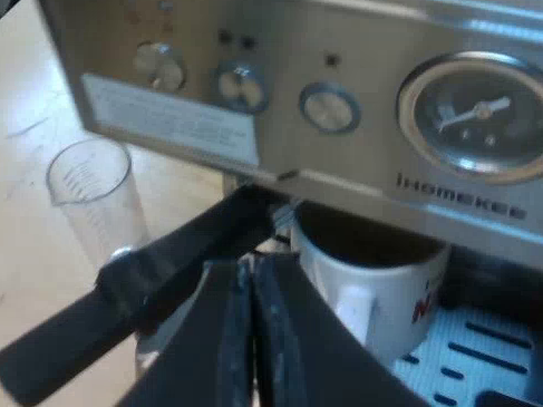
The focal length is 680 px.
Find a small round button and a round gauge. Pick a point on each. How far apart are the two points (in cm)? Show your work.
Small round button: at (328, 106), depth ~ 20.7 cm
Round gauge: at (482, 114), depth ~ 18.9 cm
Offset in the image plane ~ 4.0 cm
Depth offset = 20.7 - 18.9 = 1.8 cm
Distance = sqrt(offset in the image plane**2 + depth offset**2) = sqrt(4.0**2 + 1.8**2) = 4.4 cm
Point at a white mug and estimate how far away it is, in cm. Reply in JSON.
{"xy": [375, 272], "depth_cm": 30.9}
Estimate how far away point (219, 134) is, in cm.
24.0
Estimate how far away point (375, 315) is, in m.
0.325
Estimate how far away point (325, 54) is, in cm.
19.3
